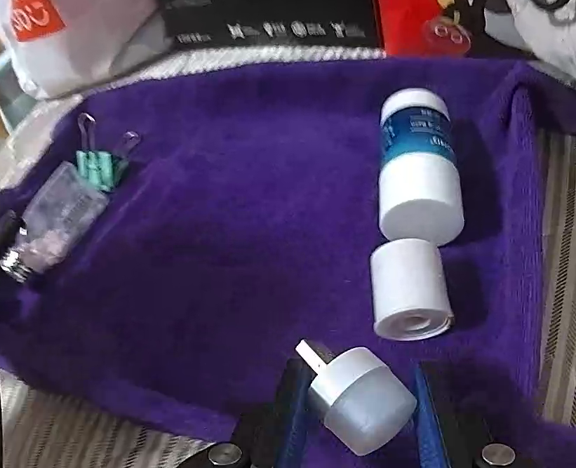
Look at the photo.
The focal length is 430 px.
the point at column 486, row 376 depth (from camera)	0.145 m
the point at column 203, row 417 observed depth	0.137 m
nearer item, the point at column 374, row 88 vs the point at column 326, row 451	The point at column 326, row 451
farther object (the point at column 229, row 238 | the point at column 21, row 54)	The point at column 21, row 54
the point at column 65, row 235 depth (from camera)	0.255 m
distance the point at column 203, row 417 to the point at column 326, row 451	0.045 m
